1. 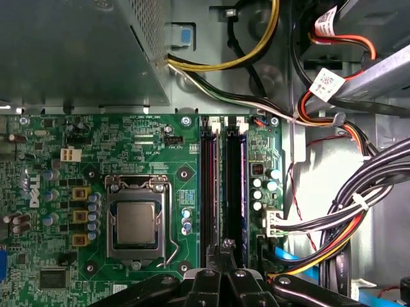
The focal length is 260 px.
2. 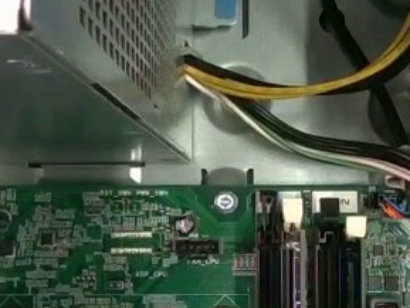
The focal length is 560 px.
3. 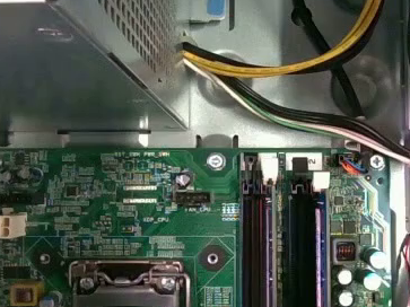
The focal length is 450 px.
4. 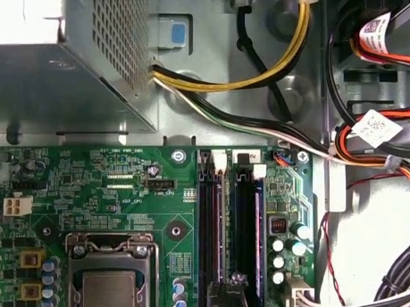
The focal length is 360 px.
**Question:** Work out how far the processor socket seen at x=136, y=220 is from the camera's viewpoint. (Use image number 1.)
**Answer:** 19.8 cm.

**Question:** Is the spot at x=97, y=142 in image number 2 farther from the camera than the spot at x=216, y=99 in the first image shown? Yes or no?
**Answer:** No.

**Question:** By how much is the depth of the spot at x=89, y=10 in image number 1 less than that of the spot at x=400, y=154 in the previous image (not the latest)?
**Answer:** 10.0 cm.

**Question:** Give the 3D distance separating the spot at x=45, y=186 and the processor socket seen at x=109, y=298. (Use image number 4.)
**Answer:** 7.4 cm.

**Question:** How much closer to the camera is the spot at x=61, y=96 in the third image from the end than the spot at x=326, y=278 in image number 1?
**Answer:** 5.8 cm.

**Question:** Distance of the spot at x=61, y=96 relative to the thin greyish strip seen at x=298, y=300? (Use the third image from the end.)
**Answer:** 12.5 cm.

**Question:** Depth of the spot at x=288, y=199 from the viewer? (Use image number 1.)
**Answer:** 21.6 cm.

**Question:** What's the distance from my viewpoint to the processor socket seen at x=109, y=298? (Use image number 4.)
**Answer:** 19.6 cm.

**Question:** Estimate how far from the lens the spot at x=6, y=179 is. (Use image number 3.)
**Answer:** 20.0 cm.

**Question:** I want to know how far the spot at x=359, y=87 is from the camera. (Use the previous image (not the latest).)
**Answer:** 21.0 cm.

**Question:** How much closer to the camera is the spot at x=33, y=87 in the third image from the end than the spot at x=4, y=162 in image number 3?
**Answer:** 11.6 cm.

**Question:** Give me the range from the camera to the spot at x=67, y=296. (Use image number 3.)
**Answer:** 20.3 cm.

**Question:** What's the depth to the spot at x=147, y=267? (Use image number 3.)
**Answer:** 20.0 cm.

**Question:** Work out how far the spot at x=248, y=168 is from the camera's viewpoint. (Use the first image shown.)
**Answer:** 20.1 cm.

